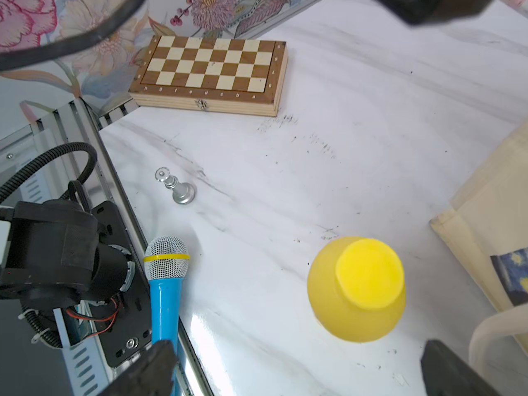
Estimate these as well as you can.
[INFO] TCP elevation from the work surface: 0.249 m.
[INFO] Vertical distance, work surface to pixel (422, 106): 0.000 m.
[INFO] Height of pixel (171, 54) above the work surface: 0.028 m.
